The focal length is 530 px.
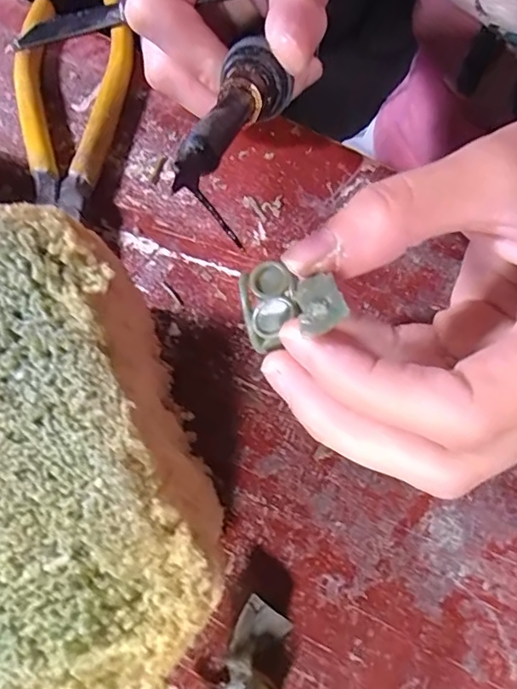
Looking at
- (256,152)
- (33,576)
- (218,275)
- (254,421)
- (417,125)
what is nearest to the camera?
(33,576)

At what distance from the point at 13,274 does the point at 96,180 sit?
9.5 cm

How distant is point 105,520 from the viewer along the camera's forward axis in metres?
0.10

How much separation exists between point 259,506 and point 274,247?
86 millimetres

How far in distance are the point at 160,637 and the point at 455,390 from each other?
73 mm

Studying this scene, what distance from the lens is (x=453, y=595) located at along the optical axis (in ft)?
0.45

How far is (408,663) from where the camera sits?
132 mm

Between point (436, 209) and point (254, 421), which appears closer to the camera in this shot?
point (436, 209)

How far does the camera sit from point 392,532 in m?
0.14

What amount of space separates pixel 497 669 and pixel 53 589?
4.17 inches

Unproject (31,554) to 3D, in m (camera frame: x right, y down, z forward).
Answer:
(-0.044, 0.040, 0.106)

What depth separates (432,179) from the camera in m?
0.11

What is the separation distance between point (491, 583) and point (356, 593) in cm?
3.5

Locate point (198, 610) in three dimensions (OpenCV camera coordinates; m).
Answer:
(-0.011, 0.050, 0.102)

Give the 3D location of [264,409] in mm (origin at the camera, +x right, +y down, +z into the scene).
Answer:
(2, 20, 161)

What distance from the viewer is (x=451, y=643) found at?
0.13 metres

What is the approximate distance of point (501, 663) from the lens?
0.425 feet

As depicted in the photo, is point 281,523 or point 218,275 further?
point 218,275

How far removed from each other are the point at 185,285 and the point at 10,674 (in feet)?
0.38

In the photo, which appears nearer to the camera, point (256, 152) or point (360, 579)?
point (360, 579)

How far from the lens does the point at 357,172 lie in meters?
0.19

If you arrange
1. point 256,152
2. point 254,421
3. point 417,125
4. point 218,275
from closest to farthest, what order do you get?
point 254,421
point 218,275
point 256,152
point 417,125

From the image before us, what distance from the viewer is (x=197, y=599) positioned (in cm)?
10.3
